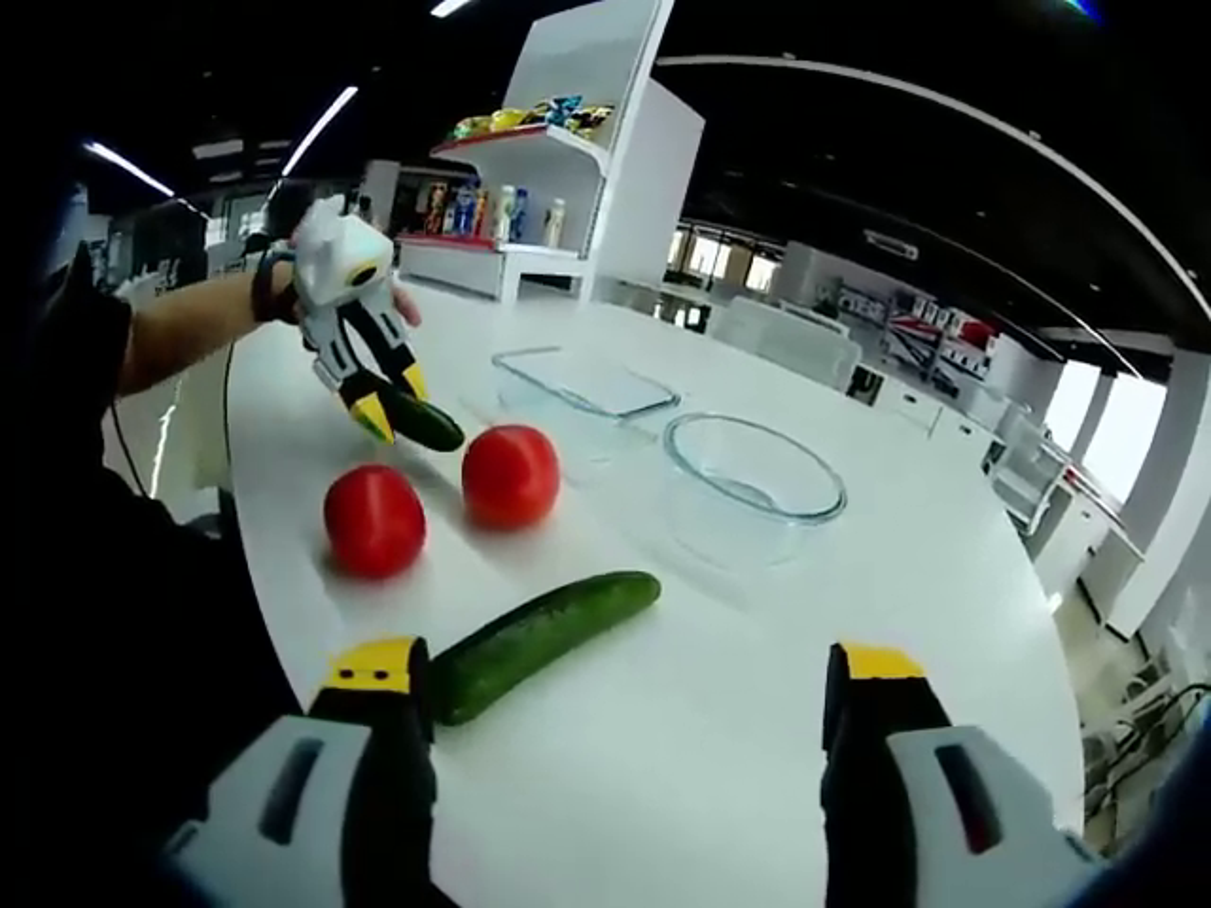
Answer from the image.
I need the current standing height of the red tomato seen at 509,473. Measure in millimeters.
65
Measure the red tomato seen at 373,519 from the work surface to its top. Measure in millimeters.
58
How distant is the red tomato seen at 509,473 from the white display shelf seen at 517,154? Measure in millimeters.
1316
